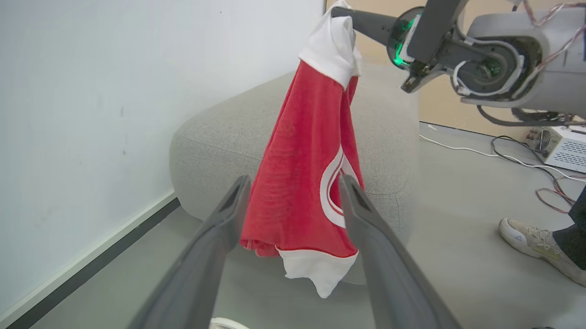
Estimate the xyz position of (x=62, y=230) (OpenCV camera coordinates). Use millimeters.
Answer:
(-485, 116, 427)

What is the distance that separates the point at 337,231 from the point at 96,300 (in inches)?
22.35

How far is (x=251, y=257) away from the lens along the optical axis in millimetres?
585

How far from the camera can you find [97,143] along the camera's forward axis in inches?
17.74

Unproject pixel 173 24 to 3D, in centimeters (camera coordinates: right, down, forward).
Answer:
(-30.4, -37.4, 52.6)

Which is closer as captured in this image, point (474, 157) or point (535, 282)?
point (535, 282)

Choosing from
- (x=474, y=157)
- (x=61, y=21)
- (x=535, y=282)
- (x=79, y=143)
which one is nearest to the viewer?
(x=61, y=21)

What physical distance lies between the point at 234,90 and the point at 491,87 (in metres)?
0.76

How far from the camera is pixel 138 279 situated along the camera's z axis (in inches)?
20.15

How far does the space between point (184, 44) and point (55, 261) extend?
1.932ft

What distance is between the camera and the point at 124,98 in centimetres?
47.5

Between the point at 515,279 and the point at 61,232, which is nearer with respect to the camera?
the point at 61,232

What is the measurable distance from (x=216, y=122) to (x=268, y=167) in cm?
27.6

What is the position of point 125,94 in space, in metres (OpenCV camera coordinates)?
(-0.382, -0.181, 0.476)

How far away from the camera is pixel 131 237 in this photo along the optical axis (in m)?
0.58

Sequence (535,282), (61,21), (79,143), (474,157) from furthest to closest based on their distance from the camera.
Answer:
1. (474,157)
2. (535,282)
3. (79,143)
4. (61,21)

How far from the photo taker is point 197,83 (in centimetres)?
64.4

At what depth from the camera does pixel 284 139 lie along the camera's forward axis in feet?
0.88

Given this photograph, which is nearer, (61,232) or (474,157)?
(61,232)

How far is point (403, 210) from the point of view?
37.1 centimetres

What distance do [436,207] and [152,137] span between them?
3.055ft

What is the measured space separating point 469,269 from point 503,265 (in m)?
0.11

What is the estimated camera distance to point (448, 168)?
0.99 metres
